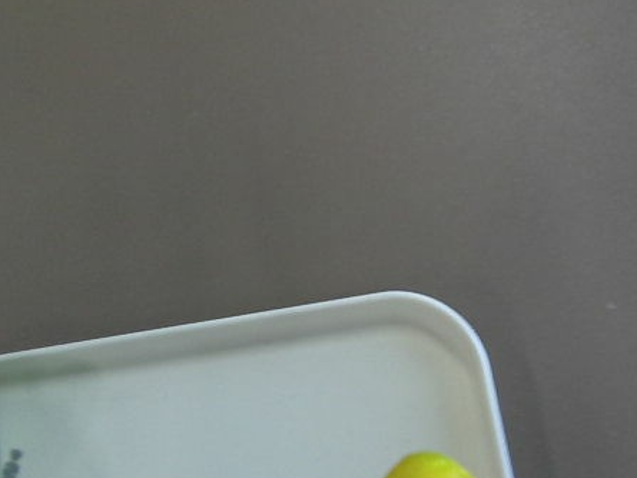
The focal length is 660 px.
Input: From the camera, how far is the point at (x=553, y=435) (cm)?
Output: 23.5 cm.
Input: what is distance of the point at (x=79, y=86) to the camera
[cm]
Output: 32.8 cm.
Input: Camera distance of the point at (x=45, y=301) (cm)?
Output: 29.7 cm.
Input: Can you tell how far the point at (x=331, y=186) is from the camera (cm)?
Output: 28.4 cm.
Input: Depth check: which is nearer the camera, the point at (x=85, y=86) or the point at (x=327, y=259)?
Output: The point at (x=327, y=259).
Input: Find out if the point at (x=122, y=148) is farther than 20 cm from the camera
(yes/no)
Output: Yes.
